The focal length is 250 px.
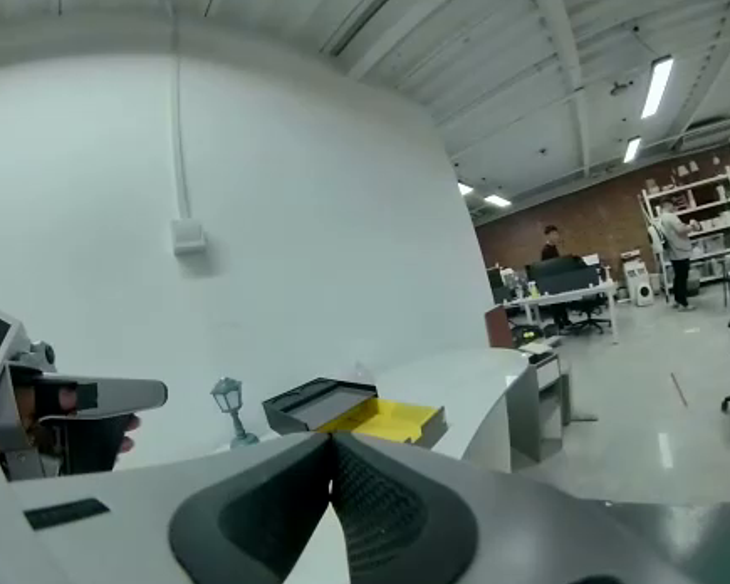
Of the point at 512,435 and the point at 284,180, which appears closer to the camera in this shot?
the point at 284,180

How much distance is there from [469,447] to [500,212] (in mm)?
5603

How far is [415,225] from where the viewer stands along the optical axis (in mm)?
1414

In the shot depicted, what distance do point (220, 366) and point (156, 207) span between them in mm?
499

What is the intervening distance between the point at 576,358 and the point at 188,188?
380.8 centimetres

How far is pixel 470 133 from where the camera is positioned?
2.67 meters

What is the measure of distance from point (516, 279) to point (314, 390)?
13.138 feet

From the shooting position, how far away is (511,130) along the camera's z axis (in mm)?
2722

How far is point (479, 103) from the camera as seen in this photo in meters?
2.13

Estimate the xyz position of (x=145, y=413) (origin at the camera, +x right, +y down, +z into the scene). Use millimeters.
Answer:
(-544, 299, 456)

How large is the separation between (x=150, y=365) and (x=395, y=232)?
3.750 ft

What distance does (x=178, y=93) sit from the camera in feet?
2.15

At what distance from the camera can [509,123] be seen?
2532mm

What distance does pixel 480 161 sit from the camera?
136.82 inches

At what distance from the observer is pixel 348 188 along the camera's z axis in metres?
1.11

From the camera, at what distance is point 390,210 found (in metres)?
1.28

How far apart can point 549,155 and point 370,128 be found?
3.94 meters

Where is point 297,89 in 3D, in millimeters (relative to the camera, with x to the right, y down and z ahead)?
(-310, -1009, 1053)

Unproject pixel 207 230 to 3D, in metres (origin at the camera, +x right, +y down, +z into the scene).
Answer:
(-0.467, -0.190, 0.667)

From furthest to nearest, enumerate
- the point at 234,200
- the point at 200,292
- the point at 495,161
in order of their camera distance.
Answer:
1. the point at 495,161
2. the point at 234,200
3. the point at 200,292

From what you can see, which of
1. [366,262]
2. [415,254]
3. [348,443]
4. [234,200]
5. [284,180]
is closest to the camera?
[348,443]

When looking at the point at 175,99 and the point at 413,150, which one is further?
the point at 413,150

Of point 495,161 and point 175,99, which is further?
point 495,161
